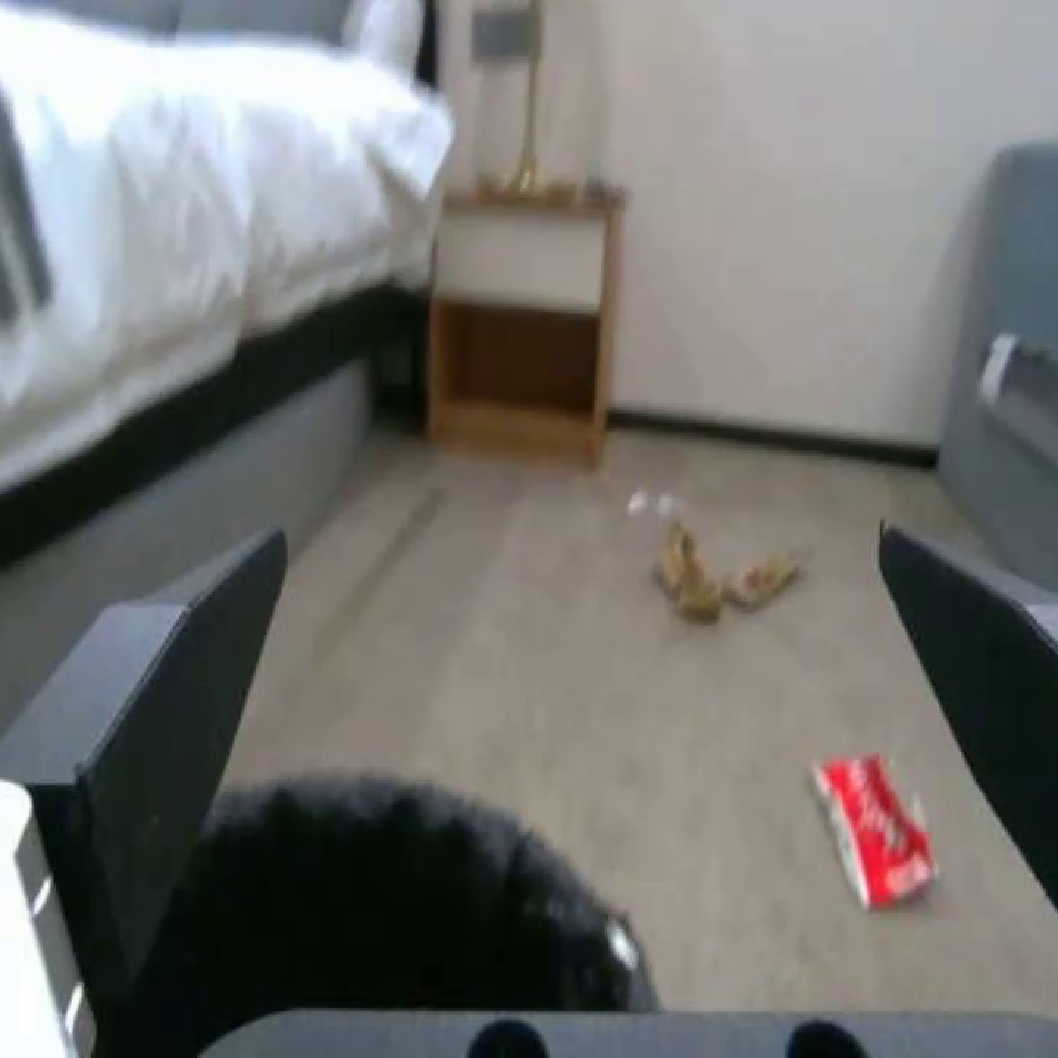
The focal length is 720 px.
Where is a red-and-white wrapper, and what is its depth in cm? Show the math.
Location: (883, 839)
Edges: (838, 841), (921, 811)
Apparent span = √((921 − 838)² + (841 − 811)²) = 88 px
True span ≈ 8.3 cm
Depth = focal length × true span ÷ apparent span = 720 × 8.3 ÷ 88 = 67.9 cm
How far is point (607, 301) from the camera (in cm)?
155.7
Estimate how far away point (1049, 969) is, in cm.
63.6
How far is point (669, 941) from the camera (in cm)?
63.7
